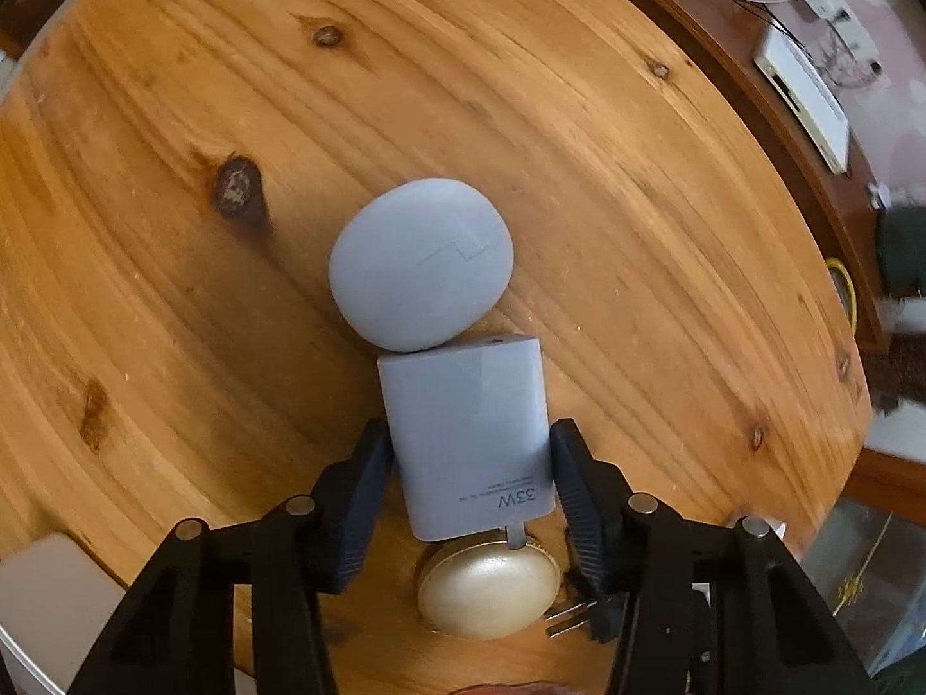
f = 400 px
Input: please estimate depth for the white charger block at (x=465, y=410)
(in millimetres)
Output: approx. 102 millimetres
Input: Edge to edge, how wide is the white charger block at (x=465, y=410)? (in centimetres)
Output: approx. 4.3 centimetres
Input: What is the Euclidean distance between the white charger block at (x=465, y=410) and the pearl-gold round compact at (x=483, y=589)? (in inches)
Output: approx. 2.8 inches
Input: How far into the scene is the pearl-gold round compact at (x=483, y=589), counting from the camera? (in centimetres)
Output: approx. 11.4 centimetres
